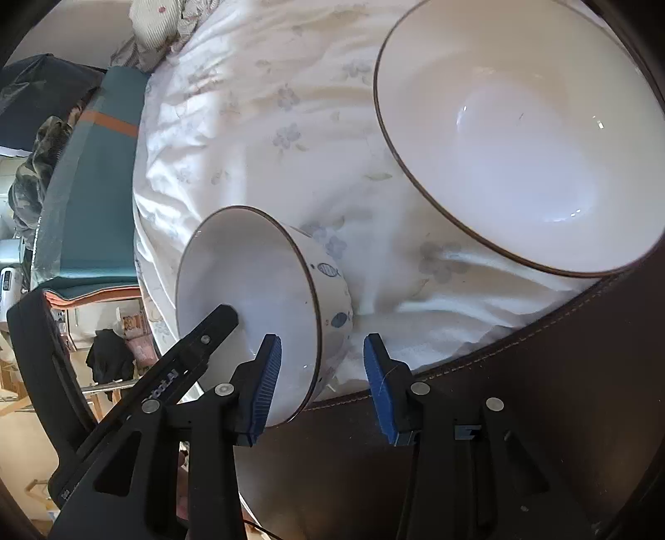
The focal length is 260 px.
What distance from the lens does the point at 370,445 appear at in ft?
0.417

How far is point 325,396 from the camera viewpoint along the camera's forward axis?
0.147 meters

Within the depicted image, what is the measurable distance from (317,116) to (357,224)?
0.079 m

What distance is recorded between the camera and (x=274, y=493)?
18.8 centimetres

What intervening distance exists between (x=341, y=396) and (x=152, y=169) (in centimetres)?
39.9

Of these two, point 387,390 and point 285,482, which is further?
point 285,482

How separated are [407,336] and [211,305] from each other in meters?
0.112

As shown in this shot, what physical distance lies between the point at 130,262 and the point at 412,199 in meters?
0.422

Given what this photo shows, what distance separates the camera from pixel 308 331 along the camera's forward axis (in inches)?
5.29

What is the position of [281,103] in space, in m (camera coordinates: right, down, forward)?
(-0.031, -0.131, 0.159)

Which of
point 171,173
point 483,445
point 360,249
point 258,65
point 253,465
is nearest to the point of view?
point 483,445

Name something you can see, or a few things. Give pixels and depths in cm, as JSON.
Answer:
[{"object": "large bowl", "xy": [520, 146], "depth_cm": 7.7}]

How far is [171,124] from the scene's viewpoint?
28.3 centimetres

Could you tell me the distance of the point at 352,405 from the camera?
13.5cm

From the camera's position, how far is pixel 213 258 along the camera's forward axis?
0.132 m

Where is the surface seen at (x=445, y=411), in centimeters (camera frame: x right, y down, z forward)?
(3.6, 3.9, 6.1)

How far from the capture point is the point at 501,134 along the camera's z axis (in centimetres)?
8.1
